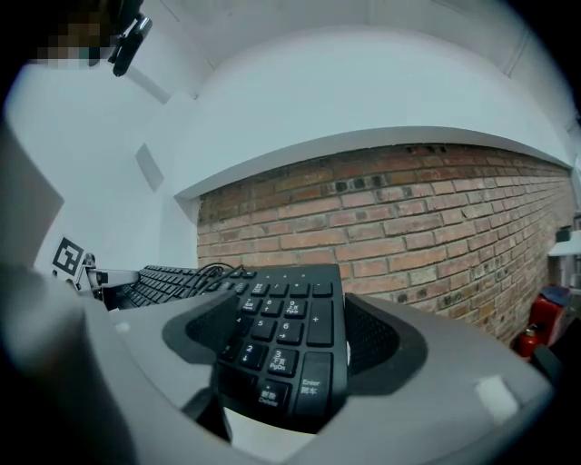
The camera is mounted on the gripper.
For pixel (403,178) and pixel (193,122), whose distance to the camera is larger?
Pixel (193,122)
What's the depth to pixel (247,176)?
55.9 centimeters
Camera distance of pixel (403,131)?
33.5 centimeters
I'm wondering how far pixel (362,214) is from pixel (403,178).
22.7 centimeters
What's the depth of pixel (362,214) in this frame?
44.7 centimeters
